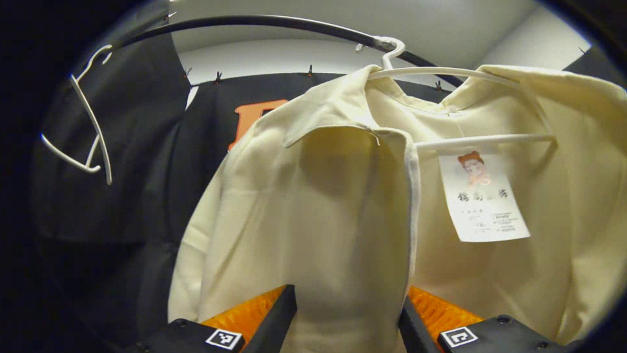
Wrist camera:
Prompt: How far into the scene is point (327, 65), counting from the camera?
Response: 148.9 cm

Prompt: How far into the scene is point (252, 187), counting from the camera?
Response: 17.0 cm

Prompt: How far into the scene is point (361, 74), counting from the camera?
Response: 15.6 cm

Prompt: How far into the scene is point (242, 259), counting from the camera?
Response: 14.0 cm

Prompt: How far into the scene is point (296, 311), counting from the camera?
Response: 11.4 cm

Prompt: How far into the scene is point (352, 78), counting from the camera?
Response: 15.4 cm

